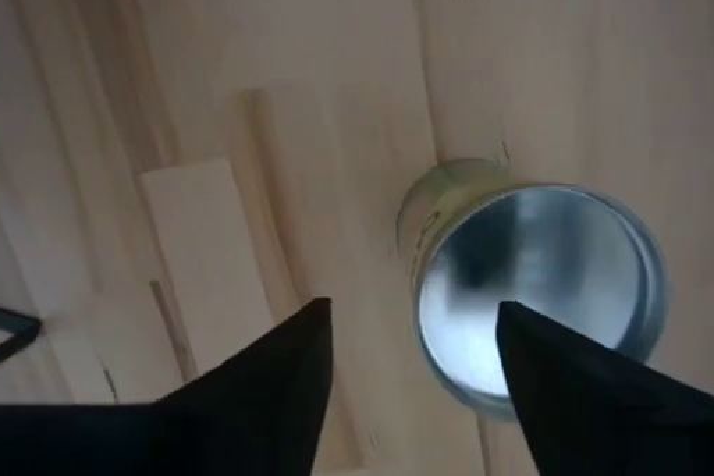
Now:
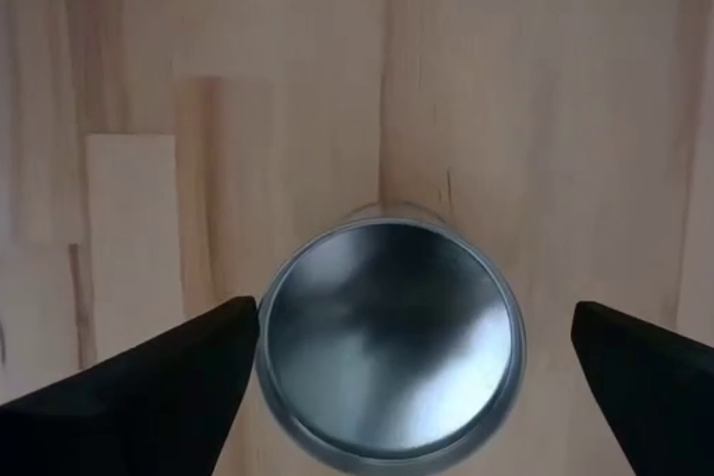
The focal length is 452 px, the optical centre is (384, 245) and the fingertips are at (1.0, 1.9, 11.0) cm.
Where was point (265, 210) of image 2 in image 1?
[330, 207]
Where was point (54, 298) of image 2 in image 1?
[148, 334]
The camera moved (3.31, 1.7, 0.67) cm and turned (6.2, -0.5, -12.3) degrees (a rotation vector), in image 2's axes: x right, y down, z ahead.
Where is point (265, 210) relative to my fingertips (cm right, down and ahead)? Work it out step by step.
Match in image 1: (330, 207)
Lens distortion: small
Corrected for the turn = (330, 207) rotated by (-6.2, 0.5, 12.3) degrees = (338, 245)
Disparity in x = 338 - 265 = 73 px
Pixels from centre = 338 - 384 = -46 px
Depth = (focal length · move right - pixels from centre · move ahead) / disparity = (452 · 3.31 - (-46) · 0.67) / 73 = (1496.12 - (-30.82)) / 73 = 1526.94 / 73 = 20.9 cm
Right of the camera = (x - centre x) · depth / focal length = (265 - 384) · 20.9 / 452 = -5.5 cm
Down from the camera = (y - centre y) · depth / focal length = (210 - 245) · 20.9 / 452 = -1.6 cm
From the fingertips = (right, down, depth) - fingertips = (-5.5, -1.6, 20.9) - (1.0, 1.9, 11.0) = (-6.5, -3.5, 9.9) cm
Between the fingers? no
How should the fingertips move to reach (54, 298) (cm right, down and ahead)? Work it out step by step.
Match in image 1: (148, 334)
Lens distortion: small
Corrected for the turn = (148, 334) rotated by (-6.2, 0.5, 12.3) degrees = (129, 332)
Disparity in x = 129 - 54 = 75 px
Pixels from centre = 129 - 384 = -255 px
Depth = (focal length · move right - pixels from centre · move ahead) / disparity = (452 · 3.31 - (-255) · 0.67) / 75 = (1496.12 - (-170.85)) / 75 = 1666.97 / 75 = 22.2 cm
Right of the camera ≈ -16.4 cm
Down from the camera ≈ 2.6 cm
From the fingertips = (right, down, depth) - fingertips = (-16.4, 2.6, 22.2) - (1.0, 1.9, 11.0) = (-17.4, 0.7, 11.2) cm
Between the fingers? no
